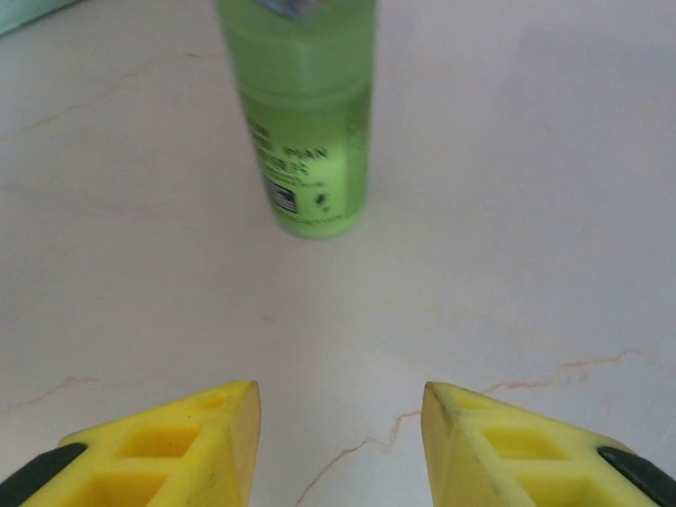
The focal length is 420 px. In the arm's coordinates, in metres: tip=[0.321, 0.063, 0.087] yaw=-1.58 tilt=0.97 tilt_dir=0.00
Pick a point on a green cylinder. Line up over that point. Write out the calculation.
Green cylinder: at (303, 116)
Going straight down, the gripper lands at: (344, 435)
Gap right in the image ≈ -0.012 m
Gap up in the image ≈ 0.087 m
Image right, in the arm's axes = (cos(yaw), sin(yaw)) = (cos(-1.58), sin(-1.58)) = (-0.009, -1.000)
Image up, in the arm's axes = (-sin(yaw), cos(yaw)) = (1.000, -0.009)
Move = gap right × image right + gap up × image up = -0.012 × (-0.009, -1.000) + 0.087 × (1.000, -0.009) = (0.087, 0.011) m
Goal = tip + move = (0.321, 0.063) + (0.087, 0.011) = (0.408, 0.074) m
Length of the move = √(0.087² + 0.011²) = 0.088 m
Already lined up (within 0.02 m)? 0.088 ≥ 0.02, so no
